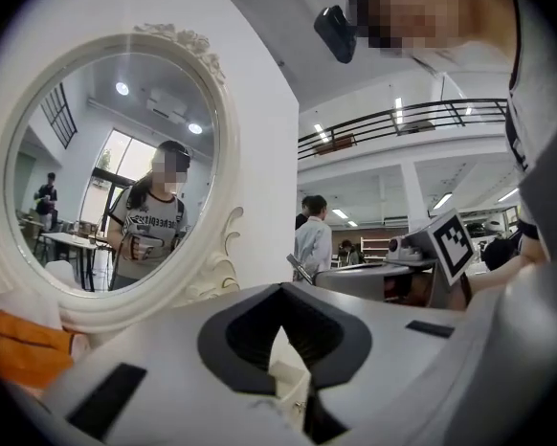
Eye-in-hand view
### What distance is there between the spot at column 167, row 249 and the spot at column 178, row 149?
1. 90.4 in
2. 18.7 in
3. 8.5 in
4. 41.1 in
3

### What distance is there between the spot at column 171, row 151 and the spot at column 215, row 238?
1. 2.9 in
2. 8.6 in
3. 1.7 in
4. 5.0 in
2

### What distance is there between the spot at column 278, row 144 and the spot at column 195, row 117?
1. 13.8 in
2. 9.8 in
1

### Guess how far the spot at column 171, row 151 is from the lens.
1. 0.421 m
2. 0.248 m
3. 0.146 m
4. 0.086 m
2

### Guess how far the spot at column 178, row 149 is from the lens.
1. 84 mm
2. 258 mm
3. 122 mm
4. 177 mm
2

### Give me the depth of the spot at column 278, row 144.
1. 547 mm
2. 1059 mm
1

